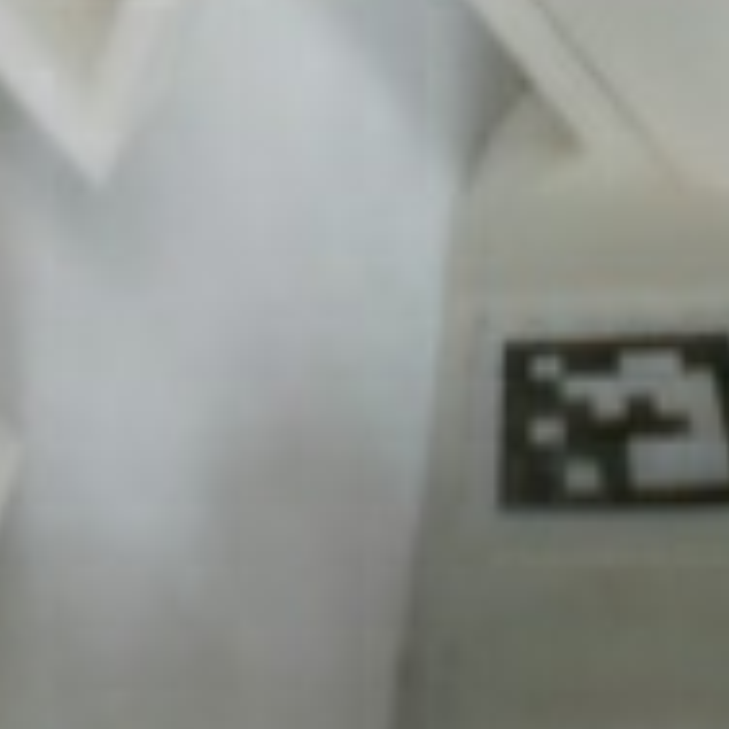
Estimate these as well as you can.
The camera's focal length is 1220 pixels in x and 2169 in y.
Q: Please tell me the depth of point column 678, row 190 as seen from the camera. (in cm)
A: 12.4 cm
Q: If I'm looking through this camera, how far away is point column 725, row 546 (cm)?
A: 7.6 cm
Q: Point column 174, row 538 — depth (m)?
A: 0.169 m
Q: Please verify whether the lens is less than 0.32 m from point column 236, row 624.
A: Yep
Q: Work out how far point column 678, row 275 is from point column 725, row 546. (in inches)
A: 1.0 in
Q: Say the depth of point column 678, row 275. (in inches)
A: 3.9 in
